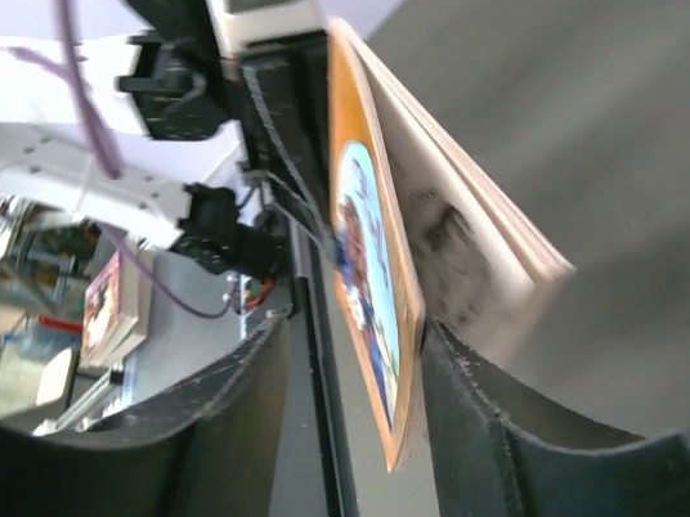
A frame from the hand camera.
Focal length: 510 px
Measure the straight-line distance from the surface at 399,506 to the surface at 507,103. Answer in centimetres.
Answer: 36.9 cm
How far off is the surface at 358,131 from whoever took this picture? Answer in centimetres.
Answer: 18.7 cm
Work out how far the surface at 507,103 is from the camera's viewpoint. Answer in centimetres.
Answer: 46.3 cm
